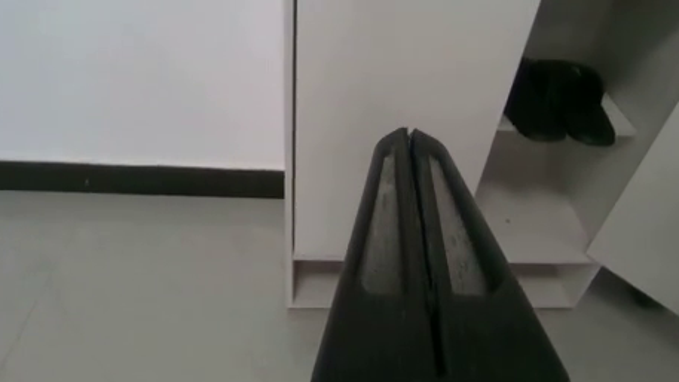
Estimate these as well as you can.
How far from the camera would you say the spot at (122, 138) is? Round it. Looking through the camera, the spot at (122, 138) is about 37in away.
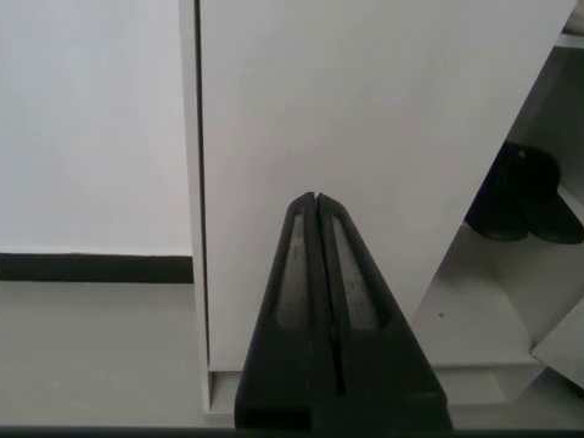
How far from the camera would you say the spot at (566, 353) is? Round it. Looking through the camera, the spot at (566, 353) is about 22in away.
